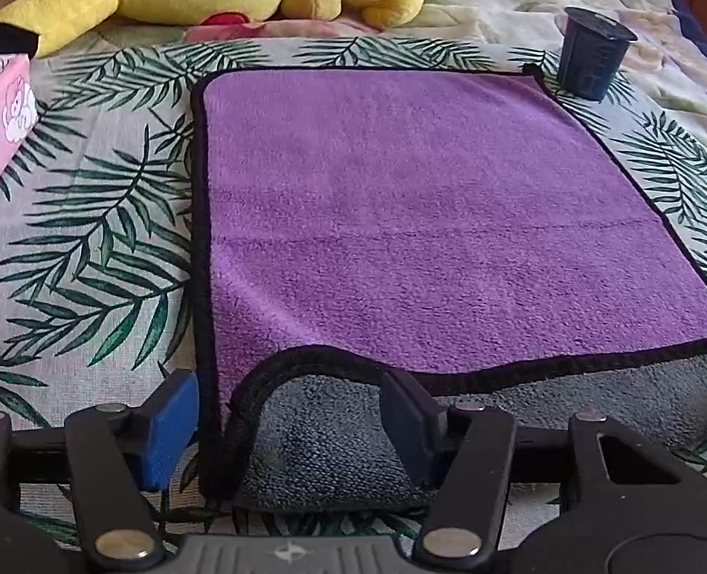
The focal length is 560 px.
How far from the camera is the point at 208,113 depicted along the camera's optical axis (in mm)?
332

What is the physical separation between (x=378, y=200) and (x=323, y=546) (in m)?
0.242

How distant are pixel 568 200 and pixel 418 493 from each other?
8.59 inches

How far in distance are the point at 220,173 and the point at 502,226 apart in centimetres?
15.5

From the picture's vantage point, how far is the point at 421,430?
0.351 feet

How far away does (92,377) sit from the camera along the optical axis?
195 millimetres

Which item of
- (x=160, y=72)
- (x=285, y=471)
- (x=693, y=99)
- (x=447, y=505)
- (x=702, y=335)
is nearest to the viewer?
(x=447, y=505)

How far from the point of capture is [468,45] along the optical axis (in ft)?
1.553

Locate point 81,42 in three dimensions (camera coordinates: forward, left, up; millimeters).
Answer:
(425, 245, 223)

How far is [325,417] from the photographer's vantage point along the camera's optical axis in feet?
0.583

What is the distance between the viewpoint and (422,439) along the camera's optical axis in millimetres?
105

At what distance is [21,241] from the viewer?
0.241 meters

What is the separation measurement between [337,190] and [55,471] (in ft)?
0.748

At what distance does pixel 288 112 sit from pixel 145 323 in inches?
7.27

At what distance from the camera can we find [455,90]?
1.305 feet

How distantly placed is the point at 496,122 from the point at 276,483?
30.3 cm

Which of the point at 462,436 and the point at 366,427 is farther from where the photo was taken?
the point at 366,427

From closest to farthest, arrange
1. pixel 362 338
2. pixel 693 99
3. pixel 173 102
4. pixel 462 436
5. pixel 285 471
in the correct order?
pixel 462 436 → pixel 285 471 → pixel 362 338 → pixel 173 102 → pixel 693 99

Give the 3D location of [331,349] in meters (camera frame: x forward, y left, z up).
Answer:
(0.187, 0.007, -0.021)

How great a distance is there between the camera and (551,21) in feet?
2.062

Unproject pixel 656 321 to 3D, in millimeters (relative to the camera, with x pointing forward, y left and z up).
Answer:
(258, -159, -20)

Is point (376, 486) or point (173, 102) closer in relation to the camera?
point (376, 486)

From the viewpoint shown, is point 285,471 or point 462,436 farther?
point 285,471
